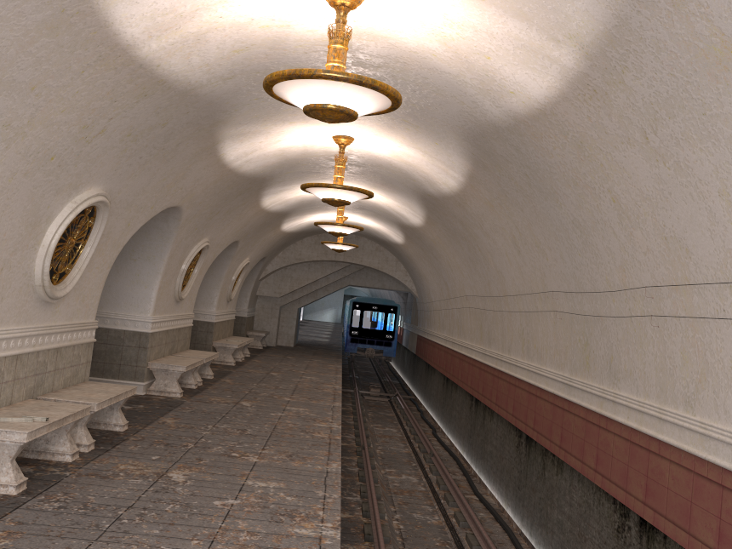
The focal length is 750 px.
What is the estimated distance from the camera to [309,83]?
5.07 metres

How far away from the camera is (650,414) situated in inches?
243

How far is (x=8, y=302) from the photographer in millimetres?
6719

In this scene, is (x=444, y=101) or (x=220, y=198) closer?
(x=444, y=101)

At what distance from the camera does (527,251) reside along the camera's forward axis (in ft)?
30.9

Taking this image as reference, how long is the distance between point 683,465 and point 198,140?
19.7 feet

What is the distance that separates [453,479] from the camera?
39.2 feet

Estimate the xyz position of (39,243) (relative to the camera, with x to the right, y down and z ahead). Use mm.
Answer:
(-3006, -283, 6968)

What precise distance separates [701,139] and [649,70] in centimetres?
51

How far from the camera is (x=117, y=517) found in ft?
18.8

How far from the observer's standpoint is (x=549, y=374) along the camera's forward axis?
364 inches

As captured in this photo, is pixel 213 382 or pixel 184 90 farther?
pixel 213 382

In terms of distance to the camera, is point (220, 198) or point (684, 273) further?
point (220, 198)

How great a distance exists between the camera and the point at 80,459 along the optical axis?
736 centimetres

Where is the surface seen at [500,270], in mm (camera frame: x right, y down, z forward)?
(2019, -65, 11353)

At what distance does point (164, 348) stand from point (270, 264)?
38.0 feet

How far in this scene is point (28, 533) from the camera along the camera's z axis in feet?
17.0

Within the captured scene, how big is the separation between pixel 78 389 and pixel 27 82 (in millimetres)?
4277

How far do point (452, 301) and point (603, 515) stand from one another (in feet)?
32.9

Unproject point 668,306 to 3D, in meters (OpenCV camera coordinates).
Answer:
(2.33, 0.25, 5.81)

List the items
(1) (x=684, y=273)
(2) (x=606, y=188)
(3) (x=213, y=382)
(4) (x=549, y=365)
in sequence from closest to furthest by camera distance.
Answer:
(1) (x=684, y=273)
(2) (x=606, y=188)
(4) (x=549, y=365)
(3) (x=213, y=382)

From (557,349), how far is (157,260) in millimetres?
6324

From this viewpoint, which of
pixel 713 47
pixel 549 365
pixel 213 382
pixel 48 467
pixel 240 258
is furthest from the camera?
pixel 240 258
